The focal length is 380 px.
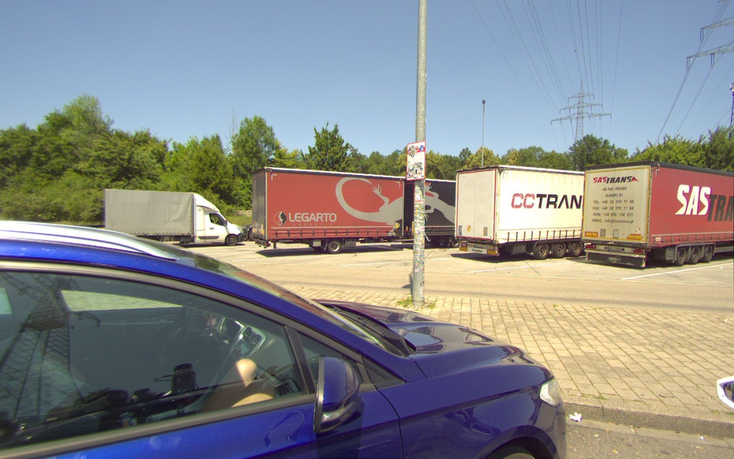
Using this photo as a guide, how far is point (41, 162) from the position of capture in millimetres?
38182

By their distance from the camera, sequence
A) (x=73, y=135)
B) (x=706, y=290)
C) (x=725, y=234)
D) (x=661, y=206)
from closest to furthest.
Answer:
(x=706, y=290)
(x=661, y=206)
(x=725, y=234)
(x=73, y=135)

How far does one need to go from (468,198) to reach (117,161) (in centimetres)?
3442

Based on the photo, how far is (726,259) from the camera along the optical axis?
17137 mm

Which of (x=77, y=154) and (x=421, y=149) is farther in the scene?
(x=77, y=154)

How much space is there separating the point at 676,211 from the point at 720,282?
511 cm

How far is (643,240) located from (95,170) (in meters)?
43.5

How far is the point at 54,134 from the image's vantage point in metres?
42.6

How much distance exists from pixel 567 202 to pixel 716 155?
29.2 metres

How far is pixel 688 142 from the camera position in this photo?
1457 inches

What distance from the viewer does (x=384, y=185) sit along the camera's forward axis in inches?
809

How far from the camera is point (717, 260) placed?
659 inches

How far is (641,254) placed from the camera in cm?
1895

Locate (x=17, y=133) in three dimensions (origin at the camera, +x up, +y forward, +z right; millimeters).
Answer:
(9709, 38577, -36139)

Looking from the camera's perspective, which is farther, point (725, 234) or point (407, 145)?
point (725, 234)

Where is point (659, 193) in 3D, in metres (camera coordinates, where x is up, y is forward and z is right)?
(1.46, 14.72, 11.33)

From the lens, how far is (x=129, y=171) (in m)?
36.9

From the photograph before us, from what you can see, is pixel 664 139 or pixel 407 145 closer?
pixel 407 145

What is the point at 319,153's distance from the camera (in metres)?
43.4

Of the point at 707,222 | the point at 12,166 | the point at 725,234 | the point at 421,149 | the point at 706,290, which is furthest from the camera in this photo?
the point at 12,166

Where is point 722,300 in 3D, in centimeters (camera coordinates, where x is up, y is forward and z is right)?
(-139, 805, 754)

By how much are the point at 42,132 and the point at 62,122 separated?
3268mm

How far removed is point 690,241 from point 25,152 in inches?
2122
